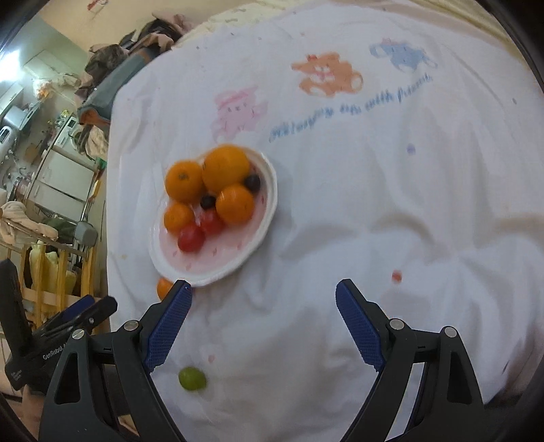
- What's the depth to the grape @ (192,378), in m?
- 0.172 m
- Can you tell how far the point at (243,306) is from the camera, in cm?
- 20.1 cm
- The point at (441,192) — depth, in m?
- 0.148 m
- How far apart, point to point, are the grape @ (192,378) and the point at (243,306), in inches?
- 4.1 in
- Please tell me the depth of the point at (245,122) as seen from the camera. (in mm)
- 299 mm
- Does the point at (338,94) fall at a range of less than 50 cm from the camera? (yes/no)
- Yes
